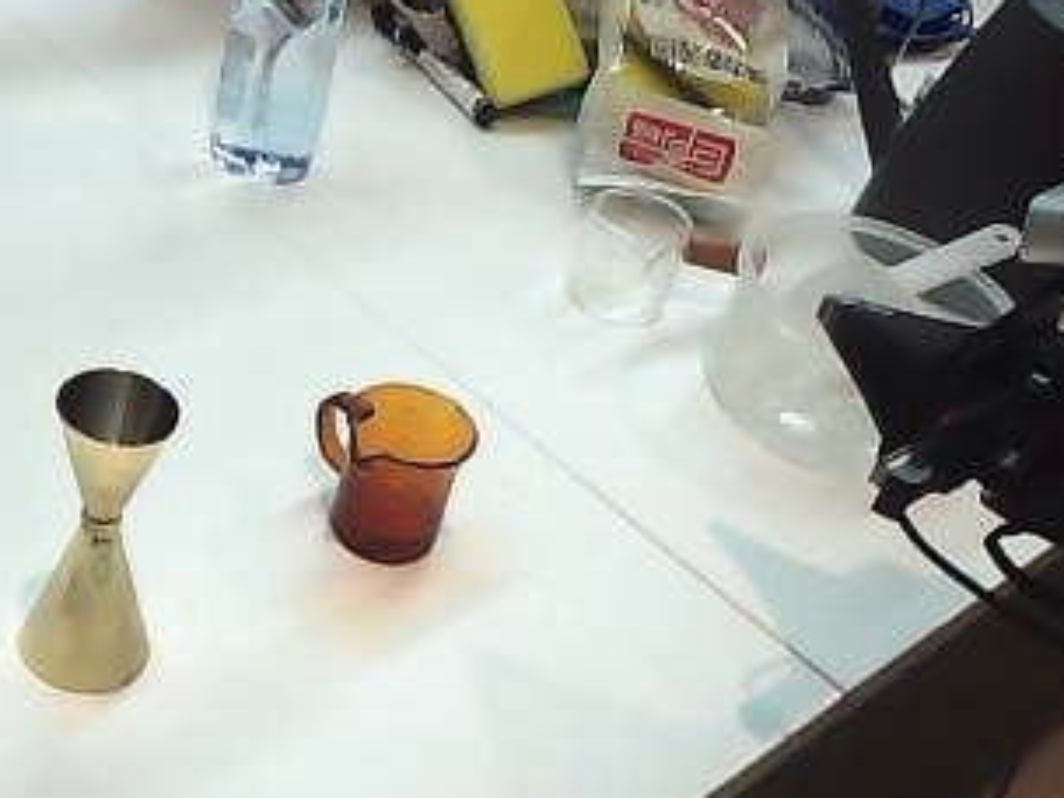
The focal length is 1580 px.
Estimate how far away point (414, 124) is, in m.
1.02
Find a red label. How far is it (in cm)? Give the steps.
Location: (652, 141)
Opposite edges: (623, 133), (734, 162)
Apparent size = √((734 − 623)² + (162 − 133)²) = 115 px
Real size ≈ 7.0 cm
Depth = focal length × real size / apparent size = 1580 × 7.0 / 115 = 96.2 cm
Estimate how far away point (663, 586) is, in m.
0.75
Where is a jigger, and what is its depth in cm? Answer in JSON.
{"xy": [85, 638], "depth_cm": 61.8}
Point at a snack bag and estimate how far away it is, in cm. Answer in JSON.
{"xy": [691, 71], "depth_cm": 98.3}
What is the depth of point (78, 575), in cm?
60.9
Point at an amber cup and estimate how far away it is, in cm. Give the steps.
Location: (397, 439)
Opposite edges: (395, 383), (395, 561)
Apparent size = 561 − 383 = 178 px
Real size ≈ 8.0 cm
Depth = focal length × real size / apparent size = 1580 × 8.0 / 178 = 71.0 cm
